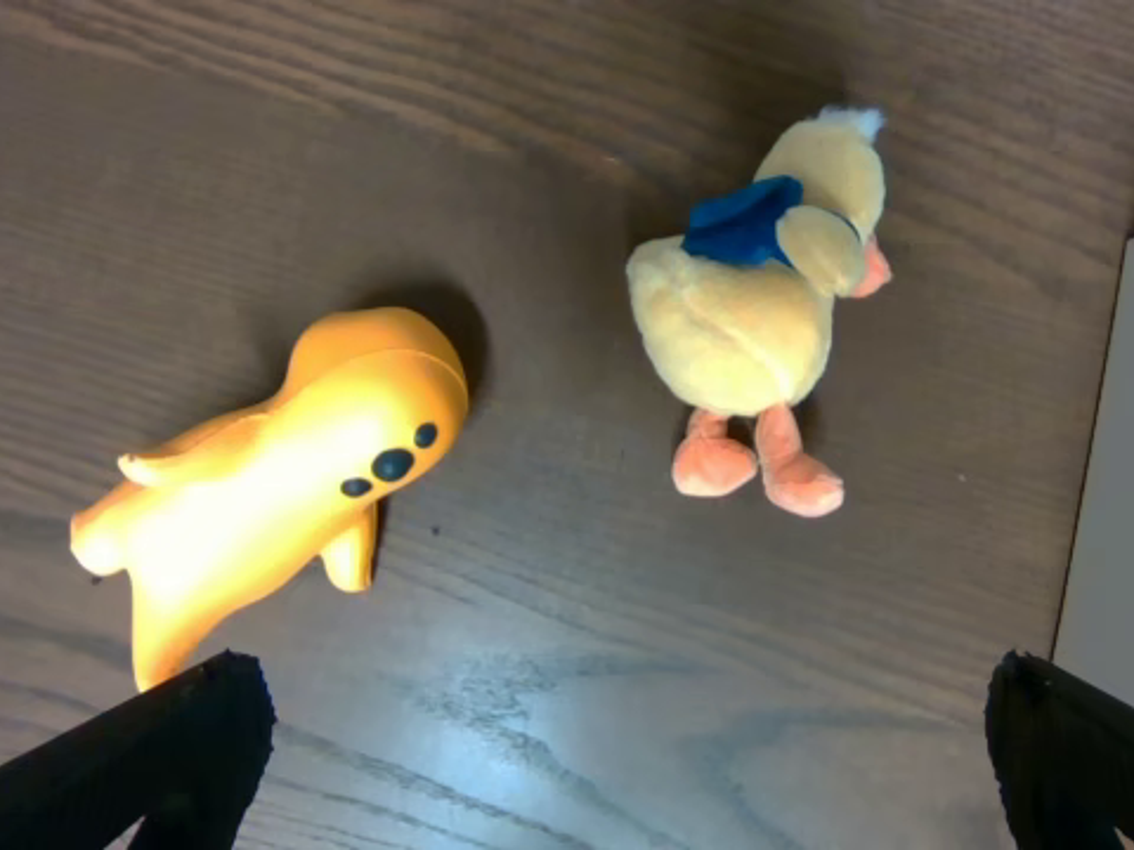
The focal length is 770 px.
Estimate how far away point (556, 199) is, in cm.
31.3
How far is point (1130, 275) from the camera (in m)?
0.314
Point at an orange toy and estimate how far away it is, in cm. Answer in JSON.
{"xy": [249, 499], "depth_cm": 24.4}
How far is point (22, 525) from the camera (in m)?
0.304
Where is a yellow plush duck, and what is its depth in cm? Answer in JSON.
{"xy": [738, 284], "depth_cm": 25.3}
